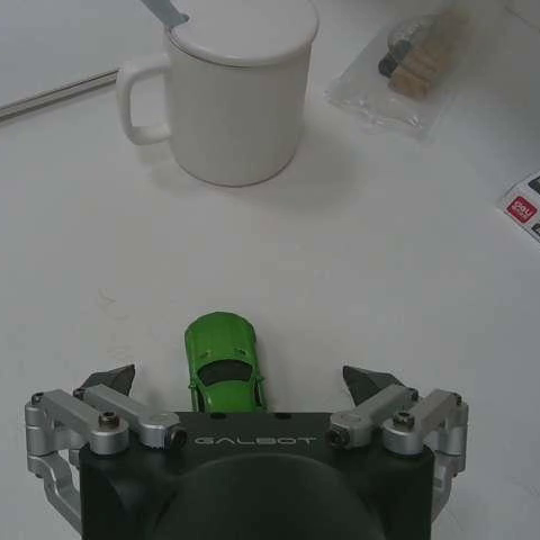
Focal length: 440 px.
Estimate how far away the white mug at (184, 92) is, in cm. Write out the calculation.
Physical size: about 10.8 cm
Edge pixels: (117, 92), (304, 92)
Apparent size = 304 - 117 = 187 px
Depth = focal length * physical size / apparent size = 440 * 10.8 / 187 = 25.4 cm
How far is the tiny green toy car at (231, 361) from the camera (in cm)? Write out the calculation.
Physical size: about 3.4 cm
Edge pixels: (189, 366), (256, 359)
Apparent size = sqrt((256 - 189)^2 + (366 - 359)^2) = 67 px
Depth = focal length * physical size / apparent size = 440 * 3.4 / 67 = 22.3 cm
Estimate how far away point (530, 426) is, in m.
0.23
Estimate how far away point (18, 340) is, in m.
0.24
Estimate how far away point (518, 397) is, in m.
0.23
